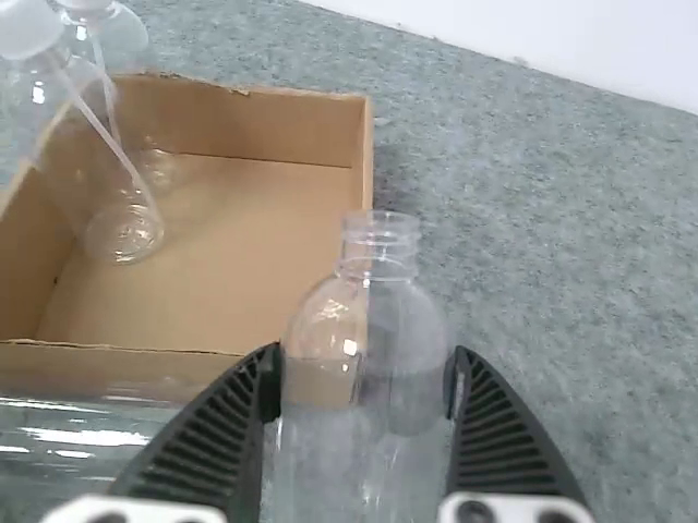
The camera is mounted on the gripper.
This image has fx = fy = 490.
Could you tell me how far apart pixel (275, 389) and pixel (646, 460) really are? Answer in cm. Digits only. 17.6
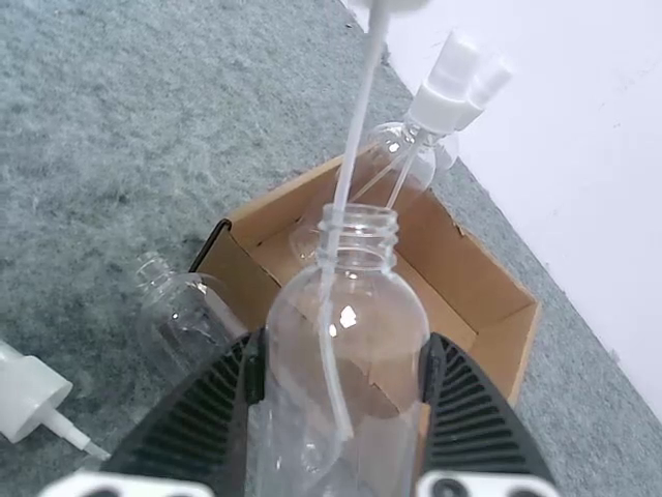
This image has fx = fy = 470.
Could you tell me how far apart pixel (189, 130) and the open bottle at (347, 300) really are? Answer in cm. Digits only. 22.5
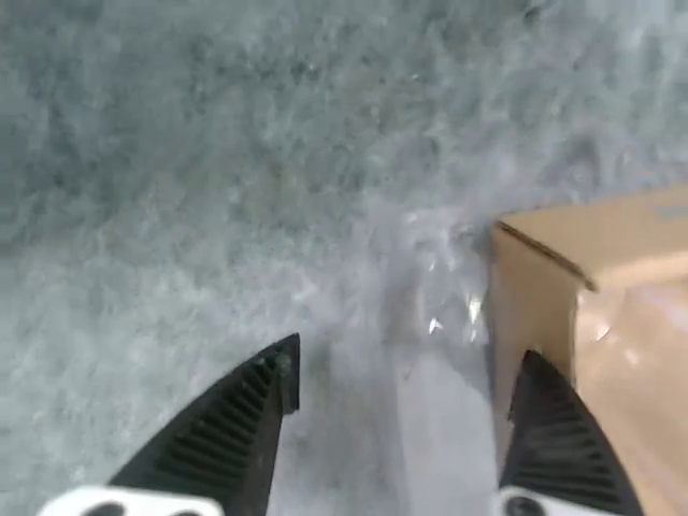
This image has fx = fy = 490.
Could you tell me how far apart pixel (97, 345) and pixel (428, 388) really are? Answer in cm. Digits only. 11.0
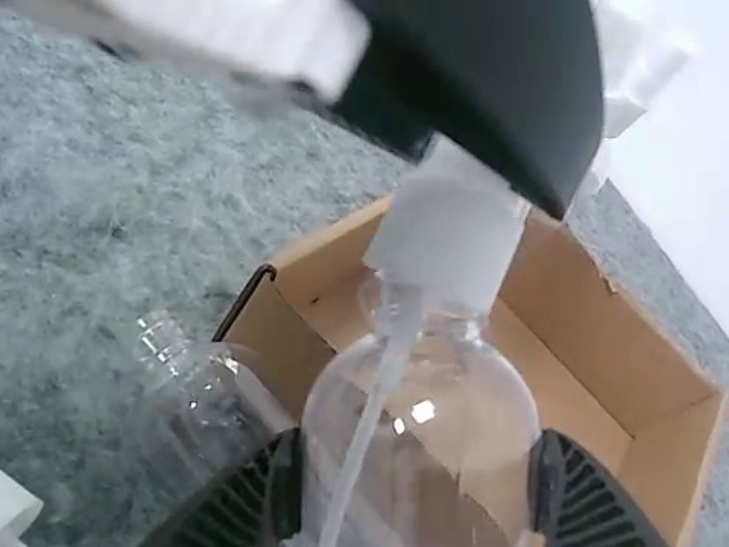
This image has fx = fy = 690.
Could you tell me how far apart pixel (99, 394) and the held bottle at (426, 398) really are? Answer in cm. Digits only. 14.6
